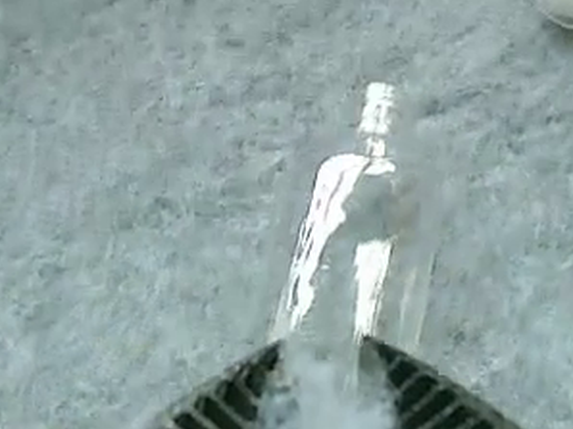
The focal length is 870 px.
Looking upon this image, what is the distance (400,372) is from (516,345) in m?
0.106

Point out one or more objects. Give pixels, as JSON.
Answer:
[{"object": "slim clear bottle", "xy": [352, 229]}]

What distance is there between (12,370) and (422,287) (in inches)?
4.64

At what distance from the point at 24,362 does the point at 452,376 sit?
121mm

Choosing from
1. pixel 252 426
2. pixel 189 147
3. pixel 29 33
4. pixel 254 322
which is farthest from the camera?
pixel 29 33

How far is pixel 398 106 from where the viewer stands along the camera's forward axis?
254mm

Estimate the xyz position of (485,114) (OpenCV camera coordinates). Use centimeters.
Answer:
(5.7, -2.9, 24.5)

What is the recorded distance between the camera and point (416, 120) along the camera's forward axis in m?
0.250

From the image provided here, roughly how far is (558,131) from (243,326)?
0.102 meters

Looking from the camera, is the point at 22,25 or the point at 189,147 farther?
the point at 22,25

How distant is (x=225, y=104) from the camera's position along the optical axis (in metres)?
0.272

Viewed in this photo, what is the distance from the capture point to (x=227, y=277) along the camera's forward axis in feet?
0.802

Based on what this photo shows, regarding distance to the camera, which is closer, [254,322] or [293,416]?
[293,416]

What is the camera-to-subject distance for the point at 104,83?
0.290 metres

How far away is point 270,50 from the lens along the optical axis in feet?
0.907

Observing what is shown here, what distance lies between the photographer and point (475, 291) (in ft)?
0.729

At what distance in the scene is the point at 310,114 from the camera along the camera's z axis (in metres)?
0.261

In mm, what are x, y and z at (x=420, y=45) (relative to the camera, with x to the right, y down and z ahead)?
(41, -51, 262)
